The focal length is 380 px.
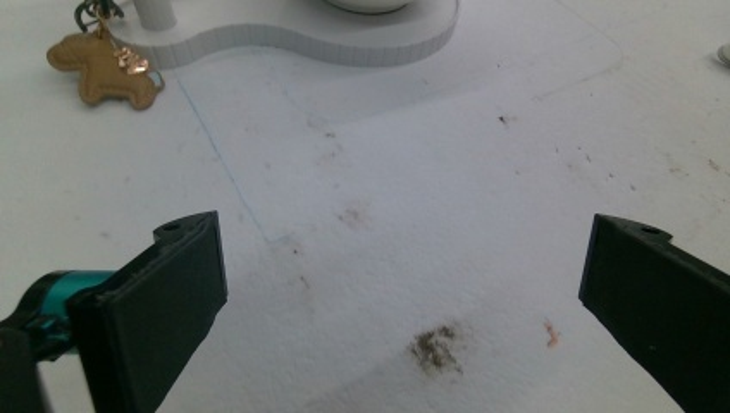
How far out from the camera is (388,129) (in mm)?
228

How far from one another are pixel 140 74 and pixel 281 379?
187mm

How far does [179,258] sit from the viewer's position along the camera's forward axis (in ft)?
0.234

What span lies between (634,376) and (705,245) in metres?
0.102

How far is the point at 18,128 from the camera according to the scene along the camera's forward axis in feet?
0.634

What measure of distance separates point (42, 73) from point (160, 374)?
0.241 metres

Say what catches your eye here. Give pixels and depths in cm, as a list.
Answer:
- white stand (345, 40): 25.0 cm

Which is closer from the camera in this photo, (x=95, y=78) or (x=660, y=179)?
(x=95, y=78)

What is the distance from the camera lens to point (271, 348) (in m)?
0.152

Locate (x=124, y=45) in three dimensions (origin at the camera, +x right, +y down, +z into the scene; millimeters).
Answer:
(-143, -96, 220)

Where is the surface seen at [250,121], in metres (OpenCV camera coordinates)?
(-0.067, -0.050, 0.217)

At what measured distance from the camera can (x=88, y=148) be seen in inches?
7.56

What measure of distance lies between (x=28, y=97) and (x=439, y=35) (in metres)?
0.258

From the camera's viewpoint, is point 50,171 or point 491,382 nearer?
point 491,382

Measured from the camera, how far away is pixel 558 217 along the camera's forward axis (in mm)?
208

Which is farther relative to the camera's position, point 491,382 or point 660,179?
point 660,179

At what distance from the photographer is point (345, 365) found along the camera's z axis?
0.500 ft

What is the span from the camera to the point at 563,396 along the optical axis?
0.157 m
